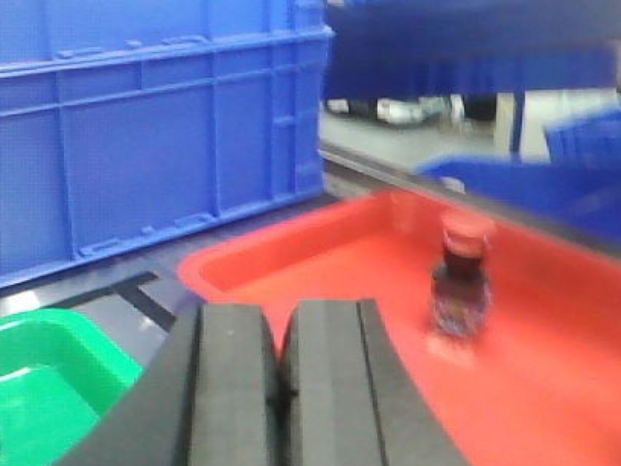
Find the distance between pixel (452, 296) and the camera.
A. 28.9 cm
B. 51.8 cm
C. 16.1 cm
B. 51.8 cm
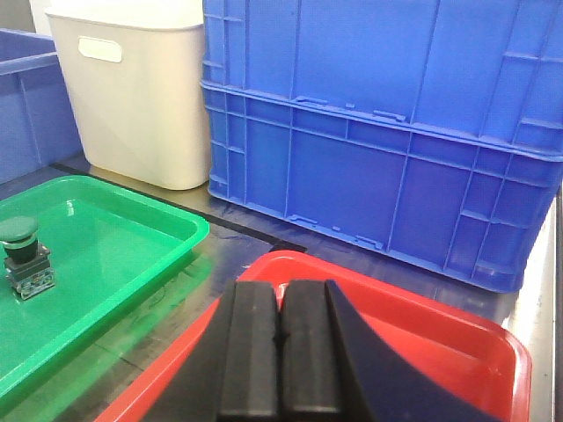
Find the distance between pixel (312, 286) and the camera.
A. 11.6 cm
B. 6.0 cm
A. 11.6 cm
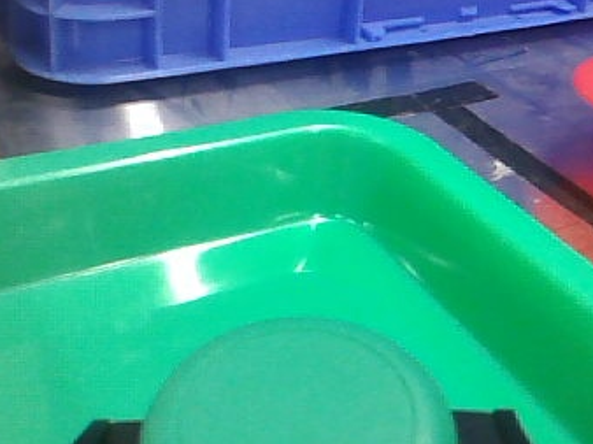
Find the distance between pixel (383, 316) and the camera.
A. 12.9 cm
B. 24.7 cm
B. 24.7 cm
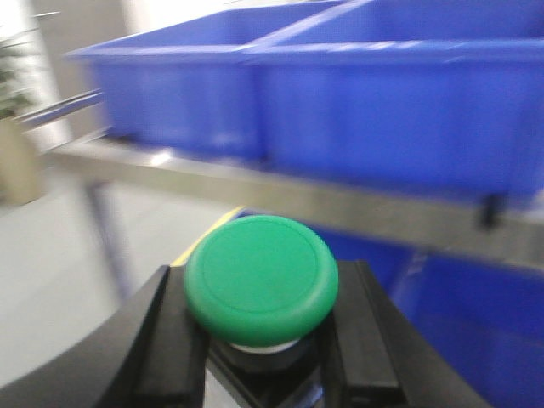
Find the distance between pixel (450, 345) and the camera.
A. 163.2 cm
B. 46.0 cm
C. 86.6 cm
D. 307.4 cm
C. 86.6 cm
